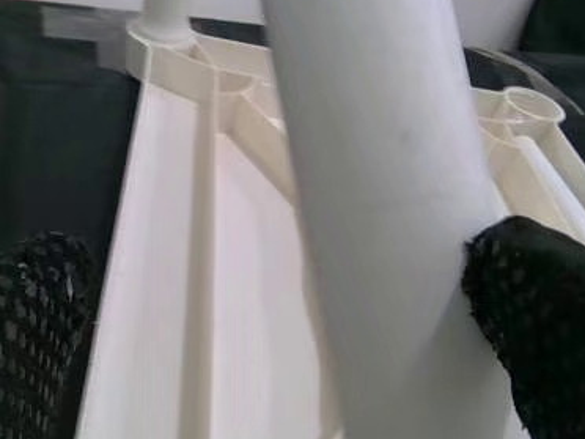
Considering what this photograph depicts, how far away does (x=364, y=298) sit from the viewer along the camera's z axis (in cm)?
9.9

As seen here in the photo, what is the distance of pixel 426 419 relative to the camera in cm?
9.4

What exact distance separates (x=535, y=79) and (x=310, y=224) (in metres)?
0.717

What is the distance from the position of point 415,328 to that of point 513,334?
1.4 centimetres

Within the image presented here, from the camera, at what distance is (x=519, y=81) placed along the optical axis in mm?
734

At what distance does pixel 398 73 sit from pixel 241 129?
1.166ft

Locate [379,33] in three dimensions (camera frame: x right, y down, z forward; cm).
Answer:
(1.3, -2.8, 10.0)

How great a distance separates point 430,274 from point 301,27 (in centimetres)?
4.3

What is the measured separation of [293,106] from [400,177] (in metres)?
0.021

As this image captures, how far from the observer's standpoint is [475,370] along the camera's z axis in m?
0.096

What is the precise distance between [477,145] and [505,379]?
37mm

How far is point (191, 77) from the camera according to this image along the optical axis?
0.416 metres

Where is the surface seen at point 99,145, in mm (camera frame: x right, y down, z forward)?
(-138, -53, 445)

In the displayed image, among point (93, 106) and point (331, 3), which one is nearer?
point (331, 3)

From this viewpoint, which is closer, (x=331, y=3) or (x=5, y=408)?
(x=5, y=408)

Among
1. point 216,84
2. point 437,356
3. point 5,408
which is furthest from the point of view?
point 216,84

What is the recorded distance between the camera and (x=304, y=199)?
106 mm

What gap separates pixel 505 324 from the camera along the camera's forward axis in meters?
0.089

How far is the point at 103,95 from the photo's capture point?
49.9 centimetres

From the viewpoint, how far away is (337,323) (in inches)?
3.98

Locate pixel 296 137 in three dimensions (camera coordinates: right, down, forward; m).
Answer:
(0.000, -0.013, 0.106)

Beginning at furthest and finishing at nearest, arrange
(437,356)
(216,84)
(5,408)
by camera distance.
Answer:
(216,84), (437,356), (5,408)
